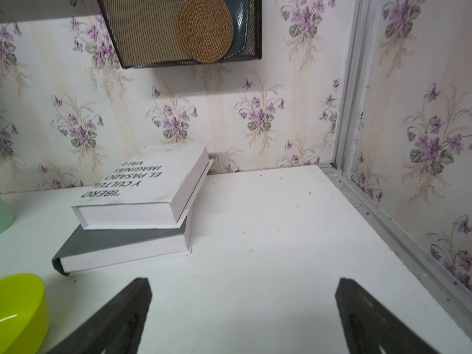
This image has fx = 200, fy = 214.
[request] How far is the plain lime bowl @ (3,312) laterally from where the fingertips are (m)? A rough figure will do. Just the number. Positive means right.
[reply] -0.26
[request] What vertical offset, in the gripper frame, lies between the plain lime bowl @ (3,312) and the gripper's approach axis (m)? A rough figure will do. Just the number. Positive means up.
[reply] -0.13
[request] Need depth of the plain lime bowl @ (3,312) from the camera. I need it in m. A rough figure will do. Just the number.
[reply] 0.22
